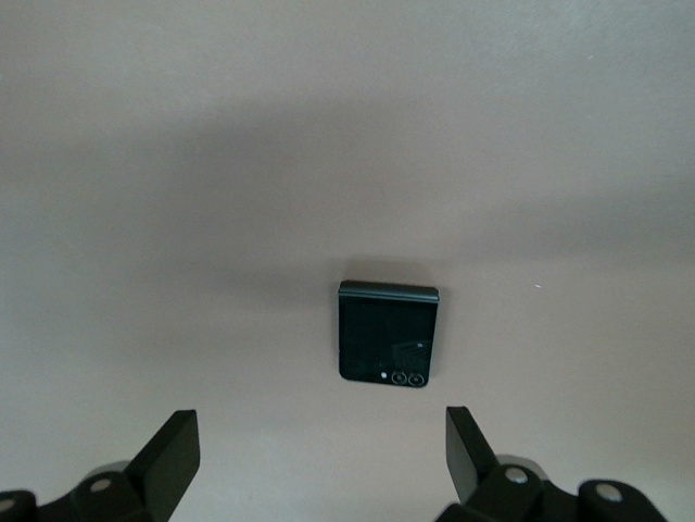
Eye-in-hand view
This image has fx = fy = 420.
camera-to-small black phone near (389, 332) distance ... 306 millimetres
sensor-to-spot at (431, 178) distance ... 271 millimetres
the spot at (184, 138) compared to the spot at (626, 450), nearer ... the spot at (184, 138)
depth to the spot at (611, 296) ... 287 millimetres
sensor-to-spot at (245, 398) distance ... 375 millimetres
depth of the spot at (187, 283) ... 331 millimetres
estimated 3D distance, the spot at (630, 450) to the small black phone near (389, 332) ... 229 millimetres
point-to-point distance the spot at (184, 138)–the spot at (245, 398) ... 226 millimetres
